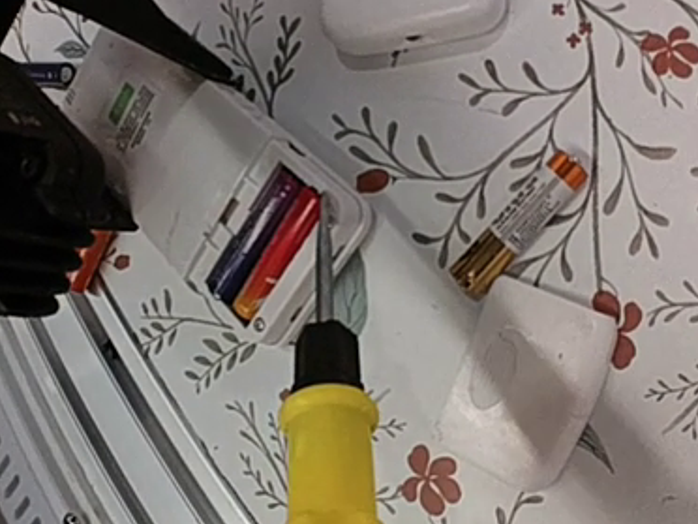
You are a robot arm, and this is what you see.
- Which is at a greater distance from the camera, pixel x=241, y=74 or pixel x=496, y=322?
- Pixel x=241, y=74
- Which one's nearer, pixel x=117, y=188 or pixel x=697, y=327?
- Pixel x=697, y=327
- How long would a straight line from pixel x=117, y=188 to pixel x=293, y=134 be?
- 6.6 cm
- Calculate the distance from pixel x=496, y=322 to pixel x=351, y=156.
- 6.5 cm
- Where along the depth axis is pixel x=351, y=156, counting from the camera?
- 18.8 cm
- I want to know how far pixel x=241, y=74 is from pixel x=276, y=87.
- 1.7 cm
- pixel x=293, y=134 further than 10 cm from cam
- Yes
